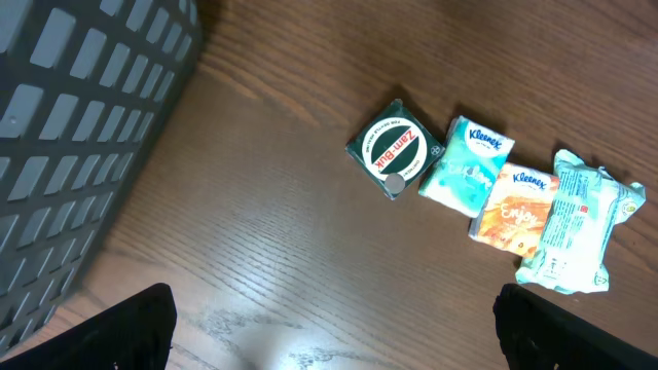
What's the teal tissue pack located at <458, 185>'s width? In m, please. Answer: 0.048 m
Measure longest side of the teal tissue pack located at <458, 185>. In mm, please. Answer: 73 mm
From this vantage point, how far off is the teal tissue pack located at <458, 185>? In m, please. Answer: 0.280 m
